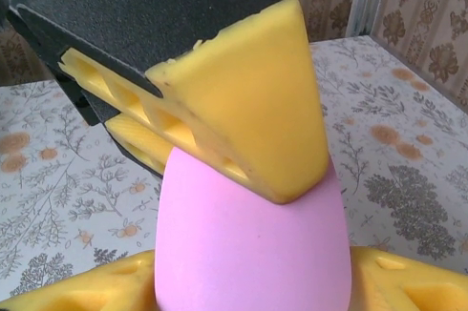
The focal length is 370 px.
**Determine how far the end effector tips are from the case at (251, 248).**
About 0.9 inches from the case at (251, 248).

